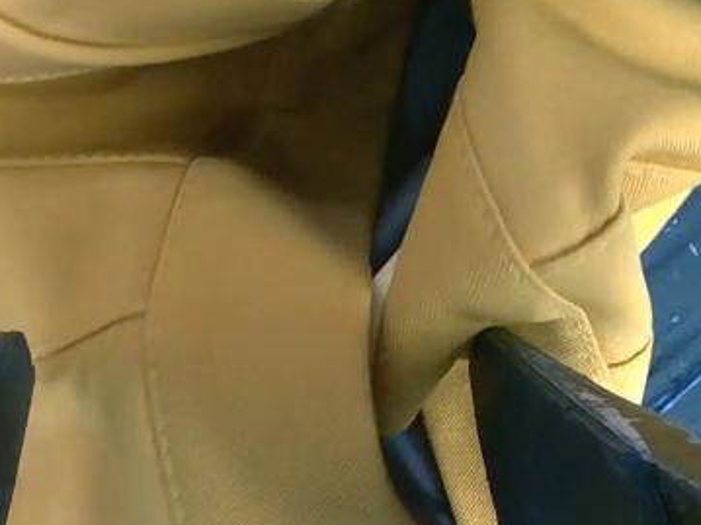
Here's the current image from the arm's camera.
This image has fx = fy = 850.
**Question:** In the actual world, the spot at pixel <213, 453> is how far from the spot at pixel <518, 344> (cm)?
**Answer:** About 5.5 cm.

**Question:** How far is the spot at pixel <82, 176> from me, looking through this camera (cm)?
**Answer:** About 17.3 cm.

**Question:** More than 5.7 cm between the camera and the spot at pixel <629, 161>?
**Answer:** Yes.

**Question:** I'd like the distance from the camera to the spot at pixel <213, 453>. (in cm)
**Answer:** About 14.4 cm.

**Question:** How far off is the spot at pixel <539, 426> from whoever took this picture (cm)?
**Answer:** About 11.4 cm.

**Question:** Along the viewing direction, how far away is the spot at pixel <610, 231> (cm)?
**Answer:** About 12.0 cm.

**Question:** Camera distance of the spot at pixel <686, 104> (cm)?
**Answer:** About 11.9 cm.

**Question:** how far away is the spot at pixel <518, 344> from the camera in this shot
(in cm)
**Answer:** About 12.9 cm.

